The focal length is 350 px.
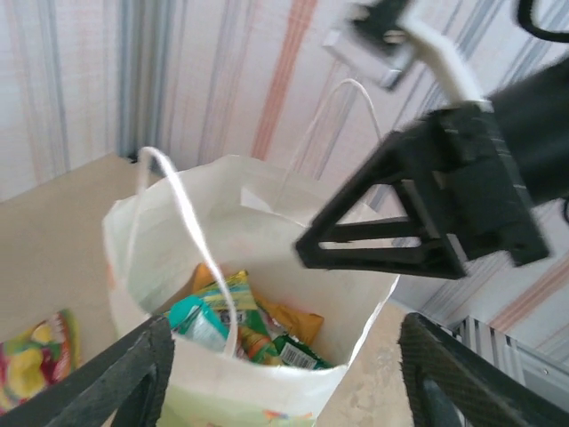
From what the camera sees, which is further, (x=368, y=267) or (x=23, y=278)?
(x=23, y=278)

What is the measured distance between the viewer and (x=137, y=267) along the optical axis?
0.300m

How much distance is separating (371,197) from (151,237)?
1.309 ft

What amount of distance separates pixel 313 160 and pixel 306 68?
0.150 metres

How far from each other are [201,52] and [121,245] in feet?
1.496

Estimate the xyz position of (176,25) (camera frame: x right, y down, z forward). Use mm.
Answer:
(-175, -311, 575)

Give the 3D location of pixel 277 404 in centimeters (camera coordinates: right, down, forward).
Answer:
(-0.2, 11.1, 19.8)

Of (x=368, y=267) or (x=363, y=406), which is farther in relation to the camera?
(x=363, y=406)

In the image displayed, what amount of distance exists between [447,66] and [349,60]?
43 mm

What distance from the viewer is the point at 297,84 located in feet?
1.800

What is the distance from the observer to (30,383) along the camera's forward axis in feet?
1.049

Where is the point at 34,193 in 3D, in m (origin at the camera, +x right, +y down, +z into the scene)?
(-0.396, -0.029, 0.551)

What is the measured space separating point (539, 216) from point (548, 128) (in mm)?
464

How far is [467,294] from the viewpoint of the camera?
2.007 ft

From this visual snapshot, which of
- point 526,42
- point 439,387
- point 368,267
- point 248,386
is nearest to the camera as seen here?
point 439,387

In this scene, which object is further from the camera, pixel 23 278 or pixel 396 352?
pixel 396 352

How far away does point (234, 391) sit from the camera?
0.192 m

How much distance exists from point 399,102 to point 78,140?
0.534m

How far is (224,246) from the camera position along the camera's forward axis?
15.20 inches

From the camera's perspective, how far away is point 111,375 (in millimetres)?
67

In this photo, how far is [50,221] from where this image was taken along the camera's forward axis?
517 mm

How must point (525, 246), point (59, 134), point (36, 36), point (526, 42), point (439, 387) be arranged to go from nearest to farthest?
point (439, 387), point (525, 246), point (526, 42), point (36, 36), point (59, 134)

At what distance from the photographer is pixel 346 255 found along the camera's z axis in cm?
17.0
